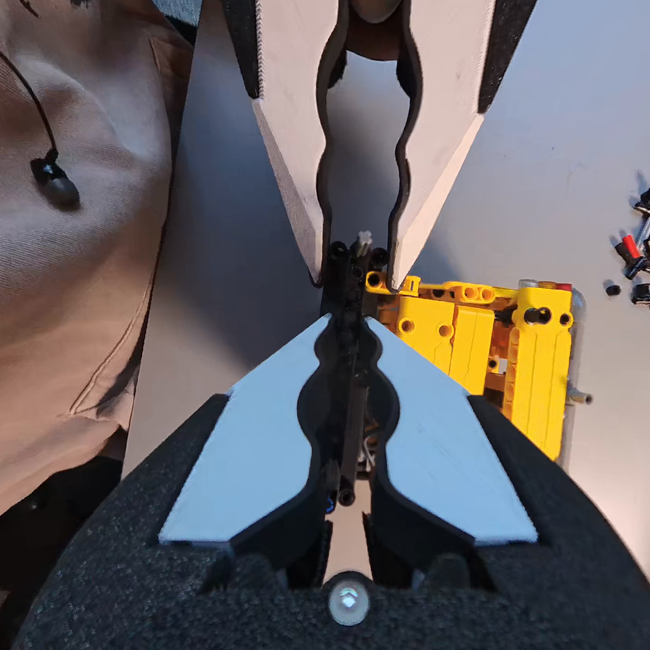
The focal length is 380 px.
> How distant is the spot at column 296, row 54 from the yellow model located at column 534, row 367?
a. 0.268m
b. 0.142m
b
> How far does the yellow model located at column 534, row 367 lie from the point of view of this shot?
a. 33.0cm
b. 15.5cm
b
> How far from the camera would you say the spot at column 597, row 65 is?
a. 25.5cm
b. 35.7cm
a
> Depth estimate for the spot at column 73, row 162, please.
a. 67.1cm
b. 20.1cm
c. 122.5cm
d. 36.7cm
b
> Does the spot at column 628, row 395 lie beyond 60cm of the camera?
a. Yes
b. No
b
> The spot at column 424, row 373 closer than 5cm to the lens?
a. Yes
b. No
b
